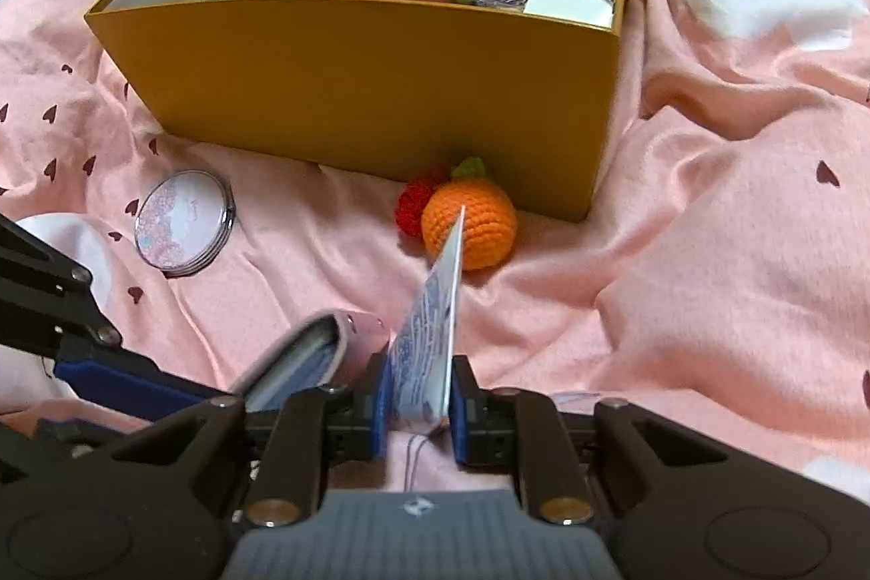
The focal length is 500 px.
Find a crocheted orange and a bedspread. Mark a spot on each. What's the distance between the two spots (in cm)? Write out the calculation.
Crocheted orange: pixel (490, 223), depth: about 20.8 cm
Bedspread: pixel (761, 277), depth: about 12.9 cm
Difference across the image: about 7.9 cm
Depth difference = 20.8 - 12.9 = 7.9 cm
Distance = sqrt(difference across the image^2 + depth difference^2) = sqrt(7.9^2 + 7.9^2) = 11.2 cm
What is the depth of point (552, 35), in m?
0.153
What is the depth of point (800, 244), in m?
0.124
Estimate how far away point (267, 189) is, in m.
0.289
